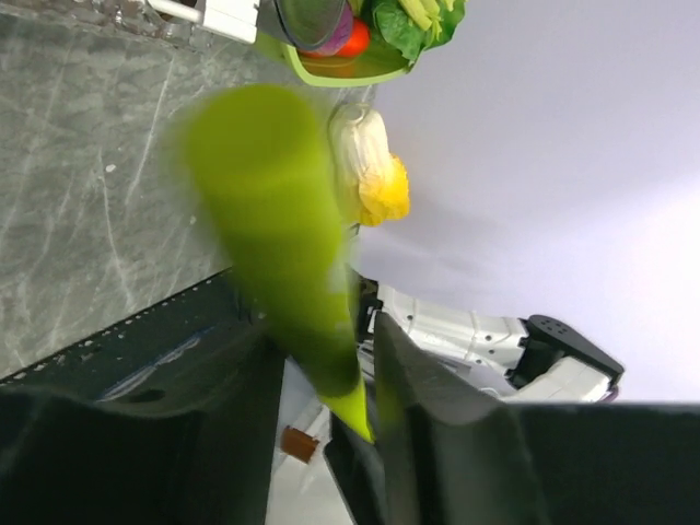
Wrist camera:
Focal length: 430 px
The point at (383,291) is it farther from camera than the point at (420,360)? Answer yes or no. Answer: yes
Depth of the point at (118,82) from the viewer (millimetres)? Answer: 290 mm
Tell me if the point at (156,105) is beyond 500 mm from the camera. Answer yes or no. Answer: no
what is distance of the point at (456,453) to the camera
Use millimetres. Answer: 49 mm
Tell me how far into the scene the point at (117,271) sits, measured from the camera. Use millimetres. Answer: 345 mm
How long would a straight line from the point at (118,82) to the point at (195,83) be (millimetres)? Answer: 74 mm
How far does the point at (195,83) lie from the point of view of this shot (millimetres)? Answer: 352 mm
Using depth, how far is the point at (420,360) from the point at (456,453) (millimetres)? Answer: 48 mm
